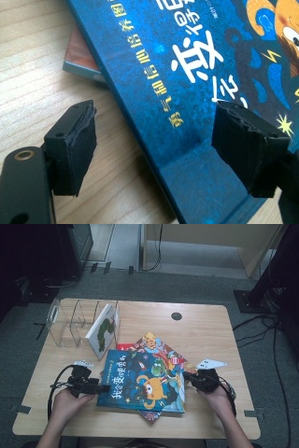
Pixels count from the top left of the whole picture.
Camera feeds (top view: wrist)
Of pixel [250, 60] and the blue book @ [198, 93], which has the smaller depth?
The blue book @ [198, 93].
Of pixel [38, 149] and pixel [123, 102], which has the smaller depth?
Pixel [38, 149].
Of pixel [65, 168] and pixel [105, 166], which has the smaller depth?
Pixel [65, 168].
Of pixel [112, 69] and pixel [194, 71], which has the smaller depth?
Pixel [112, 69].
